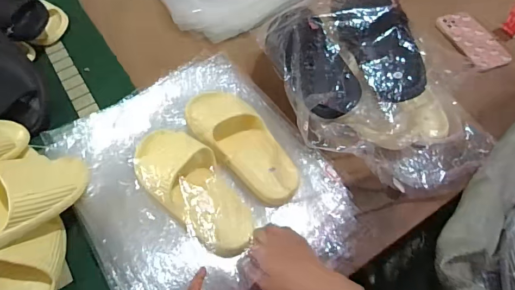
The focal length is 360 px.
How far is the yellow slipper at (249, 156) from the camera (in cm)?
61.6
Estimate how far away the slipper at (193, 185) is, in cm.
54.5
